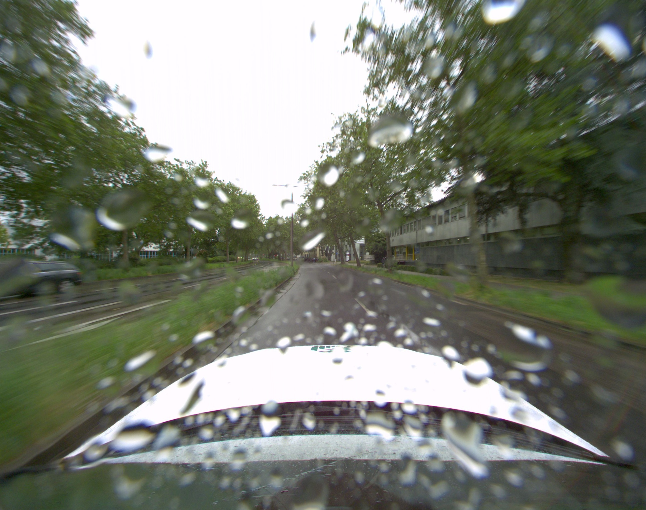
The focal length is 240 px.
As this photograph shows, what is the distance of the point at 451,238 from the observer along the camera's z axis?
28119 millimetres

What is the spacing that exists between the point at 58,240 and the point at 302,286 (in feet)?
100

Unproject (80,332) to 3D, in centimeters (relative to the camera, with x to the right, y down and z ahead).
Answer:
(-317, 100, 310)

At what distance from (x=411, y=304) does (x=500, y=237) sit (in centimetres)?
1866

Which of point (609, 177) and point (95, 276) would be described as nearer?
point (609, 177)

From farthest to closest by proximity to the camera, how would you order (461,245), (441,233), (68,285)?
(441,233), (461,245), (68,285)

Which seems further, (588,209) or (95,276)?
(95,276)

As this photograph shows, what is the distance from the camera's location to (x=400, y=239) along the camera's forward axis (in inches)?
1751

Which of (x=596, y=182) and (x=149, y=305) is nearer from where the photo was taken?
(x=149, y=305)

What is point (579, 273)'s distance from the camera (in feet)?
41.2

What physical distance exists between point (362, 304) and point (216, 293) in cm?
459

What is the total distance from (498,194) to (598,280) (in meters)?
7.26

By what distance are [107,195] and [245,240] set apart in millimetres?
44140

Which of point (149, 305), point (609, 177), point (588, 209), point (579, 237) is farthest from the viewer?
point (579, 237)

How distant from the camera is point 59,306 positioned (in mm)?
7756

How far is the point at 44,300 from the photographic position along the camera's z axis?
8.84 m

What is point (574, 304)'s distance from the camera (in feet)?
21.0

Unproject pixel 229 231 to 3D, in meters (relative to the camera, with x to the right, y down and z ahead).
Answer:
(-22.30, -4.92, 55.23)

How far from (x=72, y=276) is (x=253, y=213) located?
38855mm

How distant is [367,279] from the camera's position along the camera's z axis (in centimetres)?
1778

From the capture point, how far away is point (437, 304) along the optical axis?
8037 millimetres

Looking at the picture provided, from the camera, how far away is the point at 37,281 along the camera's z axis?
32.6 feet

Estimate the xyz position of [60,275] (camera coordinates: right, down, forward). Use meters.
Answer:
(-11.78, 0.94, 10.66)
